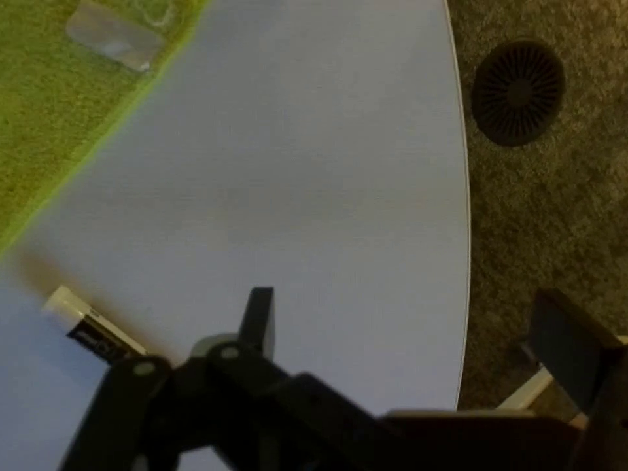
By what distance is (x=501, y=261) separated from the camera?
3.977ft

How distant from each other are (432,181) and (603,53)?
1.09m

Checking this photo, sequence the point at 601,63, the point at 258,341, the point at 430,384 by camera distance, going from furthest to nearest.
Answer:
the point at 601,63 > the point at 430,384 > the point at 258,341

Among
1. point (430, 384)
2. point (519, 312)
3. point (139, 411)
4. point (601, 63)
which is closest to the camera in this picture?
point (139, 411)

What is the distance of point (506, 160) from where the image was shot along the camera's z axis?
1.13 meters

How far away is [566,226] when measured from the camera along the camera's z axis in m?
1.22

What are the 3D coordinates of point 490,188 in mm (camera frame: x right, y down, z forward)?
(421, -113, 1146)

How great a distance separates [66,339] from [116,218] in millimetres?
73

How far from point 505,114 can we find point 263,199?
1.00 meters

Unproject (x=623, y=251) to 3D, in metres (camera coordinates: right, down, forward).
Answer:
(0.826, 0.043, 1.281)

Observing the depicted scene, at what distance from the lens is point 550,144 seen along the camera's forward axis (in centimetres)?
114.4

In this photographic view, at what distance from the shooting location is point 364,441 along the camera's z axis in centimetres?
8.0

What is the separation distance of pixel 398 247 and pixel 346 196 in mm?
45

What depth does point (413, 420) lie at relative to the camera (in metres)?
0.09

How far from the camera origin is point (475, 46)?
3.414 ft

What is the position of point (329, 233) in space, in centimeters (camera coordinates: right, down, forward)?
(0.9, -0.1, 26.8)

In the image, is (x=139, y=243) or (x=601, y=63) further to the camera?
(x=601, y=63)

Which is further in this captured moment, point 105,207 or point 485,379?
point 485,379

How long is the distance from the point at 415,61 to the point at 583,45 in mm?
1058

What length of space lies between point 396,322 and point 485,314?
3.435ft

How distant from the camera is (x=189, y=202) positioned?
0.812 ft

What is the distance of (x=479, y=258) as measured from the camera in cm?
119.7

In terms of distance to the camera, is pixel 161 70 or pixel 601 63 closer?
pixel 161 70
